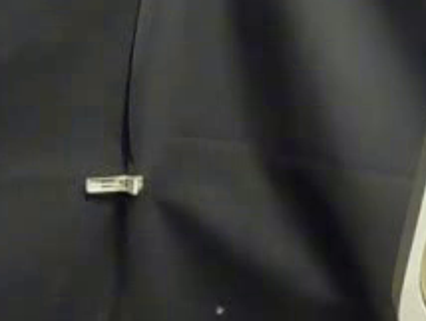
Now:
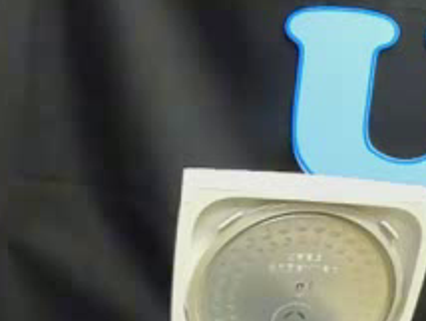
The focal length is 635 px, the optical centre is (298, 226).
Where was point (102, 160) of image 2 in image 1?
[268, 116]
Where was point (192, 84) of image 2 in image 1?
[368, 41]
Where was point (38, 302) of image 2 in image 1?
[189, 264]
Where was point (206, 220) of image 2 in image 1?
out of view
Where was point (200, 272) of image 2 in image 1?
out of view
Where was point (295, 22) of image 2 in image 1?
out of view
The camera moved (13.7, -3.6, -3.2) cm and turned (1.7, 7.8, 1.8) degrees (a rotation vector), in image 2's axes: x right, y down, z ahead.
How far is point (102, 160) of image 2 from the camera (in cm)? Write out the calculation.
In image 1: (268, 116)
Lens distortion: too large to triangulate
Depth by eye ≈ 96.7 cm
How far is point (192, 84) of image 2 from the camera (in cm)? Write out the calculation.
In image 1: (368, 41)
Lens distortion: too large to triangulate
Depth by eye ≈ 92.8 cm
